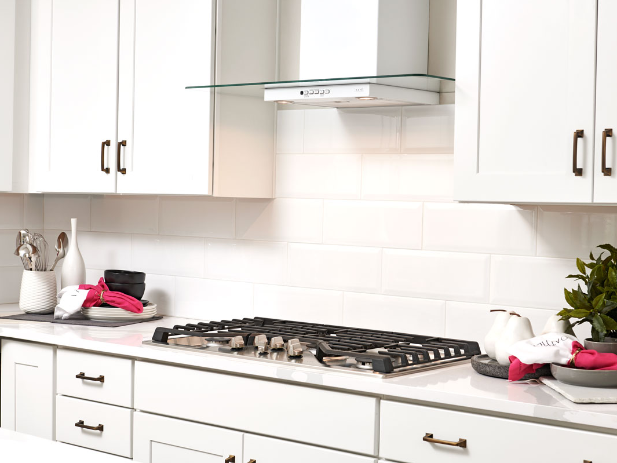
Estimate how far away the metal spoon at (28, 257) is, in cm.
327.3
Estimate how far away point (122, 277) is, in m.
3.203
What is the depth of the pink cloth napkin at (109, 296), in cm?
311.7
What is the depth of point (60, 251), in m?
3.463
